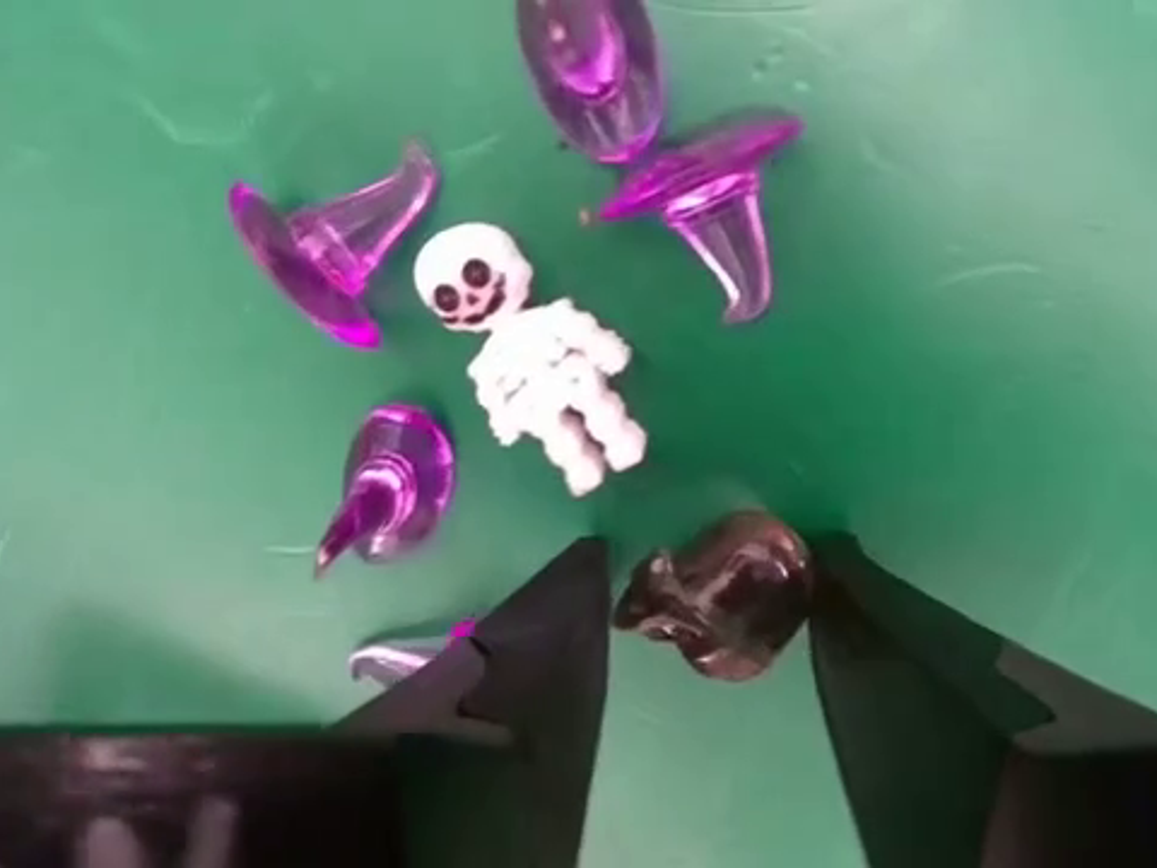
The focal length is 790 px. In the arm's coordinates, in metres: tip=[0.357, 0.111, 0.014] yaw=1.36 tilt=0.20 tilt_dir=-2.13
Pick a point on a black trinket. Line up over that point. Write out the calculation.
Black trinket: pixel (719, 591)
Where the gripper would land: (714, 570)
Offset right in the picture ~ 0.002 m
Offset up in the picture ~ 0.005 m (measured in the arm's xy plane; from this camera angle, the point appears below the landing spot)
Picture right, in the arm's axes = (cos(yaw), sin(yaw)) = (cos(1.36), sin(1.36)) = (0.209, 0.978)
Picture up, in the arm's axes = (-sin(yaw), cos(yaw)) = (-0.978, 0.209)
Move = offset right * picture right + offset up * picture up = 0.002 * (0.209, 0.978) + 0.005 * (-0.978, 0.209) = (-0.004, 0.003) m
Goal = tip + move = (0.357, 0.111) + (-0.004, 0.003) = (0.353, 0.114) m
Length of the move = sqrt((-0.004)**2 + 0.003**2) = 0.005 m
Lined up before the move (within 0.02 m)? 0.005 < 0.02, so yes
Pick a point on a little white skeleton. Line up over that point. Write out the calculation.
Little white skeleton: pixel (536, 362)
Where the gripper would land: (714, 570)
Offset right in the picture ~ -0.022 m
Offset up in the picture ~ 0.030 m
Picture right, in the arm's axes = (cos(yaw), sin(yaw)) = (cos(1.36), sin(1.36)) = (0.209, 0.978)
Picture up, in the arm's axes = (-sin(yaw), cos(yaw)) = (-0.978, 0.209)
Move = offset right * picture right + offset up * picture up = -0.022 * (0.209, 0.978) + 0.030 * (-0.978, 0.209) = (-0.034, -0.015) m
Goal = tip + move = (0.357, 0.111) + (-0.034, -0.015) = (0.323, 0.096) m
Length of the move = sqrt((-0.034)**2 + (-0.015)**2) = 0.037 m
Lined up before the move (within 0.02 m)? 0.037 >= 0.02, so no
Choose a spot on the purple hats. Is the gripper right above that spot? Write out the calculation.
Purple hats: pixel (690, 194)
Where the gripper would land: (714, 570)
Offset right in the picture ~ -0.004 m
Offset up in the picture ~ 0.050 m
Picture right, in the arm's axes = (cos(yaw), sin(yaw)) = (cos(1.36), sin(1.36)) = (0.209, 0.978)
Picture up, in the arm's axes = (-sin(yaw), cos(yaw)) = (-0.978, 0.209)
Move = offset right * picture right + offset up * picture up = -0.004 * (0.209, 0.978) + 0.050 * (-0.978, 0.209) = (-0.050, 0.007) m
Goal = tip + move = (0.357, 0.111) + (-0.050, 0.007) = (0.307, 0.118) m
Length of the move = sqrt((-0.050)**2 + 0.007**2) = 0.050 m
Lined up (within 0.02 m)? 0.050 >= 0.02, so no
